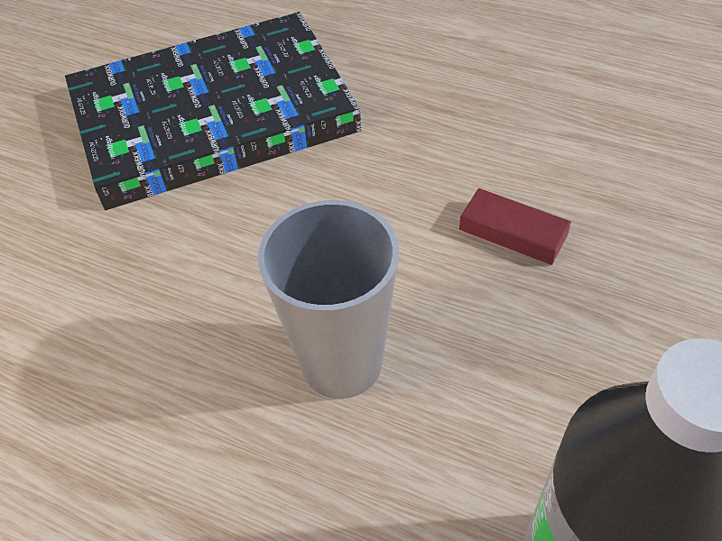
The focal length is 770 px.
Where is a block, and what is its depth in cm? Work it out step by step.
Location: (514, 225)
Edge pixels: (467, 207), (563, 243)
Apparent size = √((563 - 467)² + (243 - 207)²) = 103 px
Real size ≈ 6.5 cm
Depth = focal length · real size / apparent size = 770 · 6.5 / 103 = 48.6 cm
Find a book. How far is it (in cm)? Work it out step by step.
Location: (208, 108)
Edge pixels: (83, 143), (337, 74)
Apparent size = √((337 - 83)² + (143 - 74)²) = 263 px
Real size ≈ 18.9 cm
Depth = focal length · real size / apparent size = 770 · 18.9 / 263 = 55.3 cm
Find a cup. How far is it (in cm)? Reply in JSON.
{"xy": [332, 272], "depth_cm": 41.9}
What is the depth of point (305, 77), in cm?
57.1
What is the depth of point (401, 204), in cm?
51.9
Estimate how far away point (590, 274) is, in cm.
47.6
